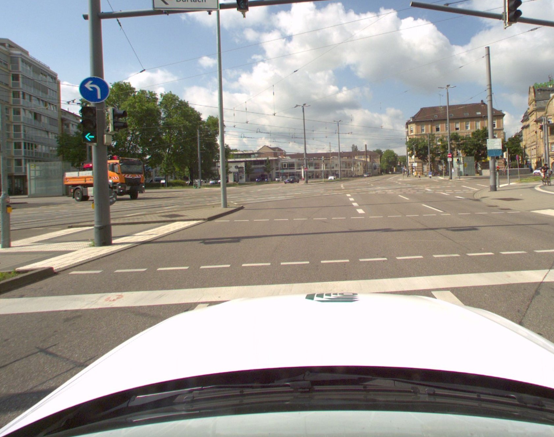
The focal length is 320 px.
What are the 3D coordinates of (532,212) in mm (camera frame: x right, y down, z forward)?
(9763, -131, 10936)

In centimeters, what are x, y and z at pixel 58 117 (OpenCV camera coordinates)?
(-4384, -2088, 7104)

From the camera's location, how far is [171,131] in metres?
68.8

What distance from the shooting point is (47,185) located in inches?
1726

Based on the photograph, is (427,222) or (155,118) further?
(155,118)

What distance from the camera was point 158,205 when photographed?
2090 cm

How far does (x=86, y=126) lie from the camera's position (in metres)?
61.4

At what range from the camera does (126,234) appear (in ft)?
32.5

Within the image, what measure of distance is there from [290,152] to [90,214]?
4211 cm

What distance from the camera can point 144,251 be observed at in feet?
25.0

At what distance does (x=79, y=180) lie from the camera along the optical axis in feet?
99.3

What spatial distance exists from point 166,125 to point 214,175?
63.8 feet

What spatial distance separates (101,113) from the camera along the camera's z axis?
63.5 metres

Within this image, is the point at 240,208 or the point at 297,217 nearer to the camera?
the point at 297,217

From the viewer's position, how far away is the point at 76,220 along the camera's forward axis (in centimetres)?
1460

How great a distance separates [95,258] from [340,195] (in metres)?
17.2

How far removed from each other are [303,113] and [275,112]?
35808mm

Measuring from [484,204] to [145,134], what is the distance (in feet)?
191

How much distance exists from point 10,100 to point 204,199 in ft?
168

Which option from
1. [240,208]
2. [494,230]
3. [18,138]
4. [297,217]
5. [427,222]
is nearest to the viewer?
[494,230]

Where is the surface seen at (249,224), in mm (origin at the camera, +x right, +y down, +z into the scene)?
(-809, 166, 10593)

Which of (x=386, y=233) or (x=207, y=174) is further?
(x=207, y=174)

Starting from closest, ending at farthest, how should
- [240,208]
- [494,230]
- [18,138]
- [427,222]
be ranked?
[494,230] → [427,222] → [240,208] → [18,138]
